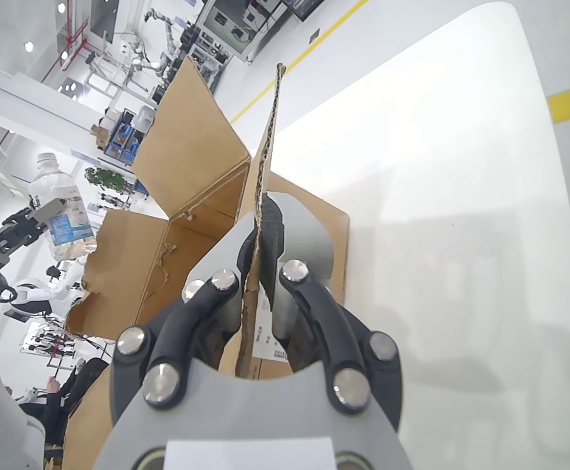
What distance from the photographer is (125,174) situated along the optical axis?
615.8 centimetres

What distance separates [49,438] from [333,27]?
3629 mm

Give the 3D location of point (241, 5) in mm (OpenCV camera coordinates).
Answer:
(-551, -2957, 2862)

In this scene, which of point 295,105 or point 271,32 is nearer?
point 295,105

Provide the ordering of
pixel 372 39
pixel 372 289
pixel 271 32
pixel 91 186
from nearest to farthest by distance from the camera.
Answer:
pixel 372 289, pixel 372 39, pixel 271 32, pixel 91 186

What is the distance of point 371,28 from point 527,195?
1883 millimetres

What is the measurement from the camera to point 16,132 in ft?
16.231

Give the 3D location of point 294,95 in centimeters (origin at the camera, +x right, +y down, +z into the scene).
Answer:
(8.2, -116.4, 200.8)

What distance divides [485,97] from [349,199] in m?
0.183

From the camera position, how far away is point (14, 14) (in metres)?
4.104

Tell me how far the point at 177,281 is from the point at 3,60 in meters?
8.566

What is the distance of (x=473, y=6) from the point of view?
98.3 centimetres

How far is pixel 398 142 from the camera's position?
31.6 cm

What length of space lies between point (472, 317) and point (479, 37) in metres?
0.310

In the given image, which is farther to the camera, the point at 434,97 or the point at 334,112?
the point at 334,112

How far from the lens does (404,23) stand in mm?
1282

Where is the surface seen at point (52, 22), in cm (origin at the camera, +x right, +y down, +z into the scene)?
(-593.6, -538.2, 505.1)

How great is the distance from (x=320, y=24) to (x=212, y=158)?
2.573m

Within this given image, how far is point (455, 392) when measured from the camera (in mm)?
204

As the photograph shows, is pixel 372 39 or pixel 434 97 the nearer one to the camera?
pixel 434 97

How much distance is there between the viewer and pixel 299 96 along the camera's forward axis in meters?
1.945

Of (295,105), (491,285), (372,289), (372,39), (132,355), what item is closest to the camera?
(132,355)

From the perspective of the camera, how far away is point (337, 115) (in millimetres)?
434
